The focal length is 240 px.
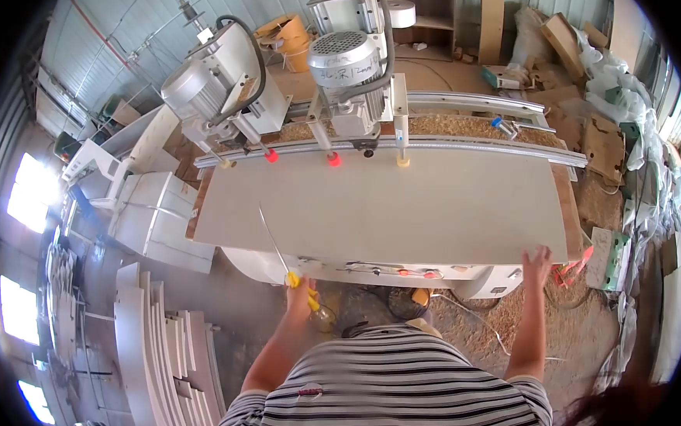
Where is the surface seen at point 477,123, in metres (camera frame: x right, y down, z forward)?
(0.488, -0.323, 0.707)

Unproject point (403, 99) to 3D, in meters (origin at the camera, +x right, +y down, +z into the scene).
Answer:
(0.159, -0.289, 0.541)

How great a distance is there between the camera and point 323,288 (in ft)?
4.570

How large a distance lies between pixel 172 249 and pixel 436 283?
1598 millimetres

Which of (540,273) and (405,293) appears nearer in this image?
(540,273)

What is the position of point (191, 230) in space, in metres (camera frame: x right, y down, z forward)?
(-0.625, 0.070, 0.852)

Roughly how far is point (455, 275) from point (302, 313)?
0.498 meters

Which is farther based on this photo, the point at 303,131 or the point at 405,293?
the point at 405,293

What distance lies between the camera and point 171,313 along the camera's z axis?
3.650ft

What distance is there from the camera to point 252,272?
92.8 centimetres

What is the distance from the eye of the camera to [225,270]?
1601 mm

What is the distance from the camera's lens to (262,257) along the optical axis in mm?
906

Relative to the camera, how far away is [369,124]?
21.53 inches

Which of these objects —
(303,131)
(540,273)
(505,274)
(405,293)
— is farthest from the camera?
(405,293)

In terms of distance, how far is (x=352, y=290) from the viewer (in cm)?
135.4

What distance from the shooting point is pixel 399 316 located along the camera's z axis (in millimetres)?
1226

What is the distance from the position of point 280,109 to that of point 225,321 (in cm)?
148.7

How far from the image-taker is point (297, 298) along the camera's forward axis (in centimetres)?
57.0

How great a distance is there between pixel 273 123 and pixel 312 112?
0.326m

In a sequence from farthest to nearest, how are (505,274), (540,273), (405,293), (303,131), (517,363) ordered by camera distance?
(405,293)
(303,131)
(505,274)
(540,273)
(517,363)

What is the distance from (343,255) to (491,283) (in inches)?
21.83

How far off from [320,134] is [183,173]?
7.063ft
